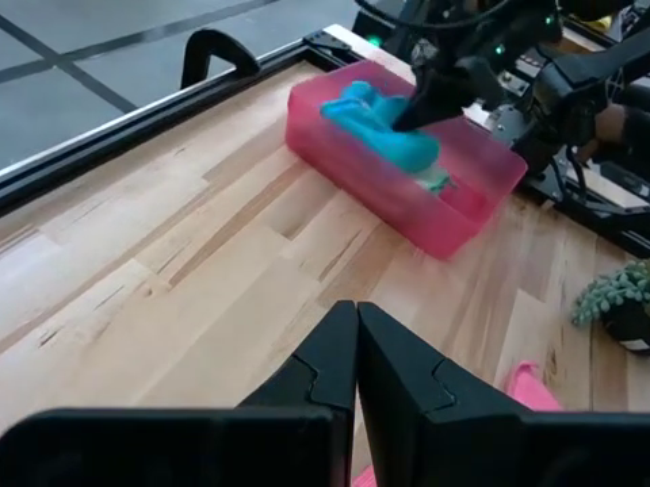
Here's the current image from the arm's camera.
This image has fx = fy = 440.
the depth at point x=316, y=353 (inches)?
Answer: 2.9 in
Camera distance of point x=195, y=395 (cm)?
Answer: 29.8 cm
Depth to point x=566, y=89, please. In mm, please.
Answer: 485 mm
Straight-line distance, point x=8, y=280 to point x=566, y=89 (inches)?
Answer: 22.0 in
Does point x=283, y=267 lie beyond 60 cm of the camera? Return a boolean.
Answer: false
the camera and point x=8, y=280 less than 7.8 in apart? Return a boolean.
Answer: false
